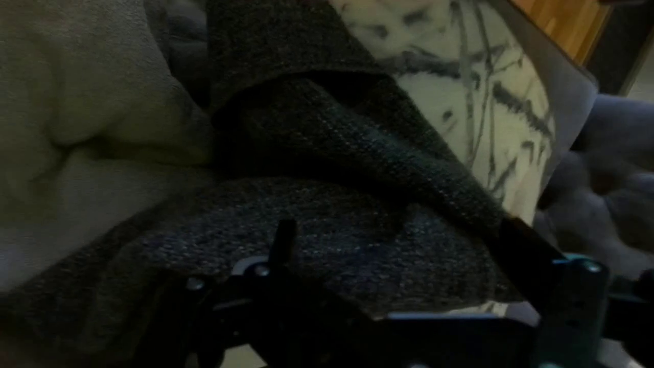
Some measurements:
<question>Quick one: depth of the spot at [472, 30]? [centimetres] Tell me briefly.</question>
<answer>Somewhere near 33.1 cm.</answer>
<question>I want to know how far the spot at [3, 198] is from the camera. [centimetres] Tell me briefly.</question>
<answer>Depth: 29.2 cm.</answer>
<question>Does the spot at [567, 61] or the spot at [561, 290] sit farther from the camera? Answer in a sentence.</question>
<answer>That's the spot at [567, 61].</answer>
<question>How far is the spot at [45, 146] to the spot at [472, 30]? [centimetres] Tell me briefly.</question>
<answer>About 36.5 cm apart.</answer>
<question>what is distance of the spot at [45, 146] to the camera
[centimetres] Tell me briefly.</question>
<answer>Estimated at 29.2 cm.</answer>
